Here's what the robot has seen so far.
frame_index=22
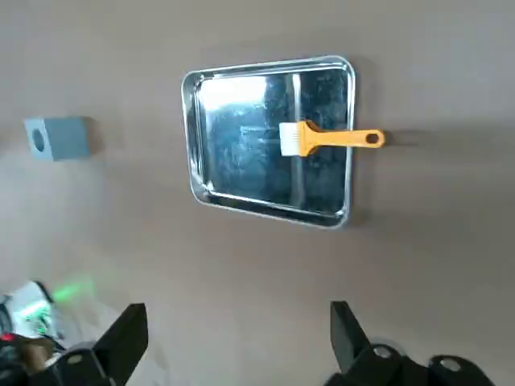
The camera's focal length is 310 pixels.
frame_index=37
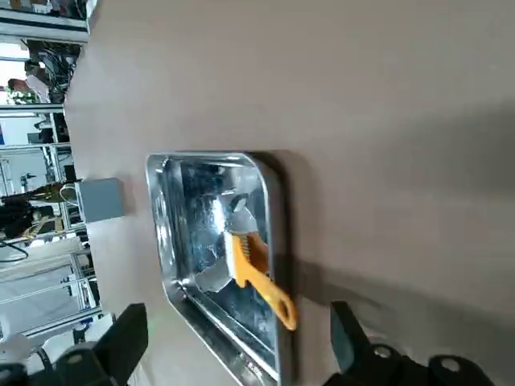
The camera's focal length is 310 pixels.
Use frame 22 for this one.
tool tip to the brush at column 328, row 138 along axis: 0.23 meters
